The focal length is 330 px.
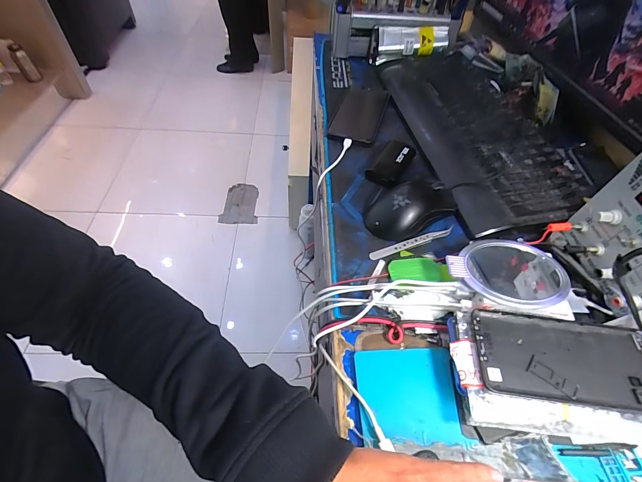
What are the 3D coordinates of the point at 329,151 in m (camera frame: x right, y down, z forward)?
(0.013, -0.146, 0.531)

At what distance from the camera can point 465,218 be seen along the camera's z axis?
433 millimetres

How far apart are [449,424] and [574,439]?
0.337 feet

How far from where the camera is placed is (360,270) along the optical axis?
1.263ft

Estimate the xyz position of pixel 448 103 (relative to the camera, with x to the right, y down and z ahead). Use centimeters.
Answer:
(22.0, -23.7, 56.7)

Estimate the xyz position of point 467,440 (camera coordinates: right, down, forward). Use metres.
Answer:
(0.124, 0.169, 0.279)

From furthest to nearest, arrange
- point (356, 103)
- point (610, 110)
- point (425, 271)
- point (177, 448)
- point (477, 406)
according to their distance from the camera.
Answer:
point (356, 103)
point (610, 110)
point (177, 448)
point (425, 271)
point (477, 406)

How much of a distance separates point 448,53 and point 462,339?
0.640 meters

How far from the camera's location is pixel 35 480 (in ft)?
0.843

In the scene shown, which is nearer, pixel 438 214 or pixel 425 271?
pixel 425 271

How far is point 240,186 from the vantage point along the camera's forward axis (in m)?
1.661

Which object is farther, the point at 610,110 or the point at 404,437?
the point at 610,110

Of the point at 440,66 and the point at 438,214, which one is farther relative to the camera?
the point at 440,66

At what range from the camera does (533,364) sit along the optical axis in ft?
0.937

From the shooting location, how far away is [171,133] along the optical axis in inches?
85.09

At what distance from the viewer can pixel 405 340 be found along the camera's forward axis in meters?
0.334

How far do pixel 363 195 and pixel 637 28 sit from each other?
0.417m

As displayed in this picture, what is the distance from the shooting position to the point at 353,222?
1.420ft

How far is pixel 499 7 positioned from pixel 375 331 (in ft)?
2.452

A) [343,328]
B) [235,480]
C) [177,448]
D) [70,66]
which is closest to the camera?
[235,480]

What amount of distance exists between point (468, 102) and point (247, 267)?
1.304m

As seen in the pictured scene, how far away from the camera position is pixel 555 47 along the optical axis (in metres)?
0.553

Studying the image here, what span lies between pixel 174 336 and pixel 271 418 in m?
0.117
